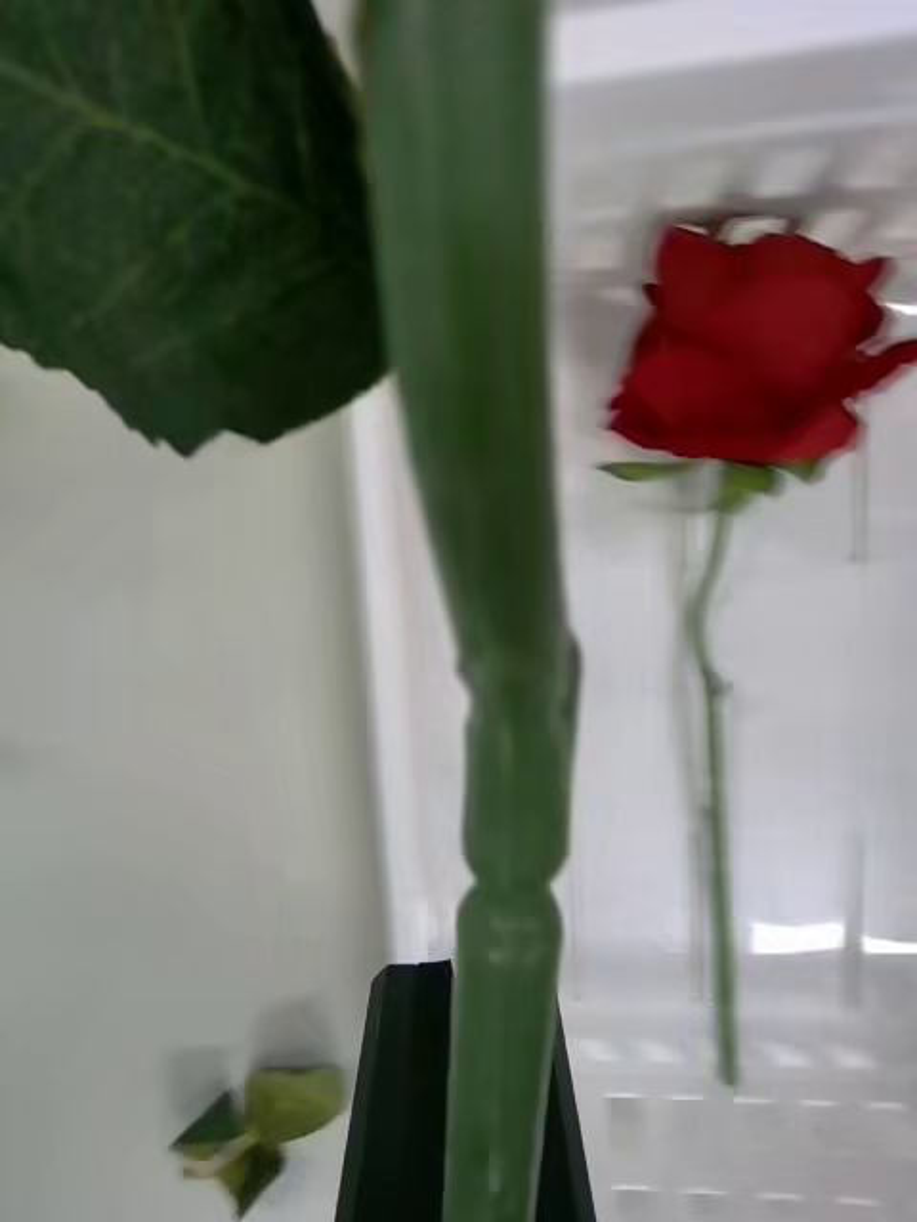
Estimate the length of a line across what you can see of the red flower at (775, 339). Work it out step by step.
Real size ≈ 6.3 cm
Endpoints: (740, 463), (805, 239)
Apparent size = √((805 - 740)² + (463 - 239)²) = 233 px
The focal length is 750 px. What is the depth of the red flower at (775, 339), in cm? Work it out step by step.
Distance from the camera = focal length · real size / apparent size = 750 · 6.3 / 233 = 20.3 cm
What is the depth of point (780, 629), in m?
0.279
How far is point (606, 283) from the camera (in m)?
0.267
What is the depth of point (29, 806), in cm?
34.3
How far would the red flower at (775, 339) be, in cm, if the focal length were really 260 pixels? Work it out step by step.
Distance from the camera = focal length · real size / apparent size = 260 · 6.3 / 233 = 7.0 cm
